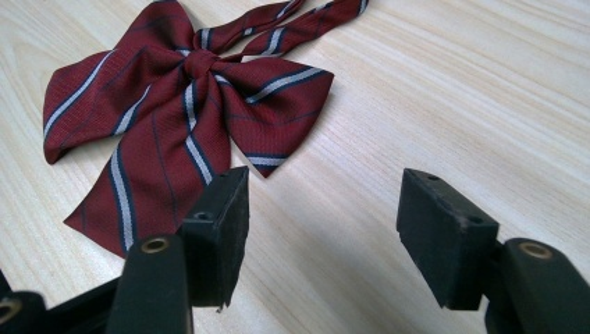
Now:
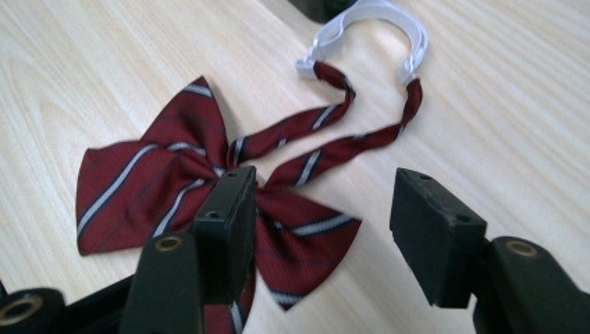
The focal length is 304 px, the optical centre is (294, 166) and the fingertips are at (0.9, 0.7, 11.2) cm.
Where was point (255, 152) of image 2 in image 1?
[222, 42]
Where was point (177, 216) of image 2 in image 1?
[145, 102]
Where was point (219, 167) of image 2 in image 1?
[185, 49]
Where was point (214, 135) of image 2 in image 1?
[180, 22]
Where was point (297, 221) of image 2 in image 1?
[267, 78]
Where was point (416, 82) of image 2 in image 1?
out of view
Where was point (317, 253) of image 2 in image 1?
[292, 110]
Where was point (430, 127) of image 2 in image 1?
[392, 1]
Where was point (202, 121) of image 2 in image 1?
[167, 17]
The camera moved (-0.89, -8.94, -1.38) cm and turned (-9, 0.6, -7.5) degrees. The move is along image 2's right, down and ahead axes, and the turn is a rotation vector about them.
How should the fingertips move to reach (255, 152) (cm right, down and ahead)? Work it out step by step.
Match in image 1: (222, 42)
Lens distortion: small
With the camera's turn undone = (222, 42) rotated by (9, -0.6, 7.5) degrees = (234, -28)
Disparity in y = -28 - 152 = -180 px
Pixels from centre = -28 - 166 = -194 px
Depth = (focal length * move down - pixels from centre * move ahead) / disparity = (304 * (-8.94) - (-194) * (-1.38)) / (-180) = (-2717.76 - 267.72) / (-180) = -2985.48 / (-180) = 16.6 cm
Right of the camera = (x - centre x) * depth / focal length = (255 - 294) * 16.6 / 304 = -2.1 cm
Down from the camera = (y - centre y) * depth / focal length = (152 - 166) * 16.6 / 304 = -0.8 cm
From the fingertips = (right, down, depth) - fingertips = (-2.1, -0.8, 16.6) - (0.9, 0.7, 11.2) = (-3.0, -1.5, 5.4) cm
Between the fingers? no
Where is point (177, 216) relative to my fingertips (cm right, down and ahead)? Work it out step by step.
Match in image 1: (145, 102)
Lens distortion: small
With the camera's turn undone = (145, 102) rotated by (9, -0.6, 7.5) degrees = (146, 29)
Disparity in y = 29 - 216 = -187 px
Pixels from centre = 29 - 166 = -137 px
Depth = (focal length * move down - pixels from centre * move ahead) / disparity = (304 * (-8.94) - (-137) * (-1.38)) / (-187) = (-2717.76 - 189.06) / (-187) = -2906.82 / (-187) = 15.5 cm
Right of the camera = (x - centre x) * depth / focal length = (177 - 294) * 15.5 / 304 = -6.0 cm
Down from the camera = (y - centre y) * depth / focal length = (216 - 166) * 15.5 / 304 = 2.5 cm
From the fingertips = (right, down, depth) - fingertips = (-6.0, 2.5, 15.5) - (0.9, 0.7, 11.2) = (-6.9, 1.8, 4.3) cm
Between the fingers? no
